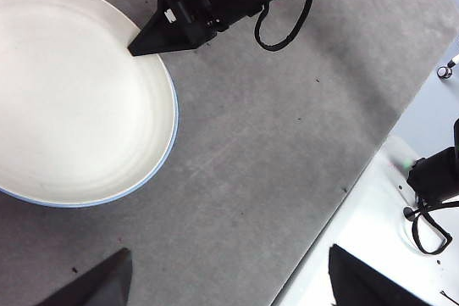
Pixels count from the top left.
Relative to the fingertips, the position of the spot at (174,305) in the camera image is lower.
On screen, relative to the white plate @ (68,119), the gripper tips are lower.
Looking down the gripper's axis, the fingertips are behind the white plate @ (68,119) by 0.219 metres.
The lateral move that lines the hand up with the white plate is 0.141 metres left.
